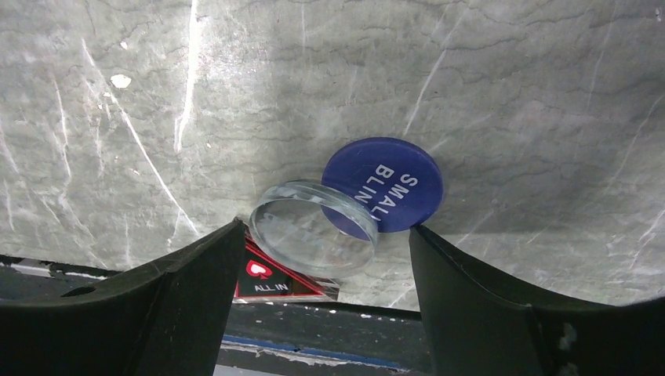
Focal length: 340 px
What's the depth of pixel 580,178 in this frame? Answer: ~12.2cm
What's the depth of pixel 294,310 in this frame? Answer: ~21.7cm
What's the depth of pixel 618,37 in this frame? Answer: ~9.1cm
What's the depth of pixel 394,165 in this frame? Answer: ~12.7cm
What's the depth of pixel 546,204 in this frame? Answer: ~13.1cm
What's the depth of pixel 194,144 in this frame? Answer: ~14.0cm
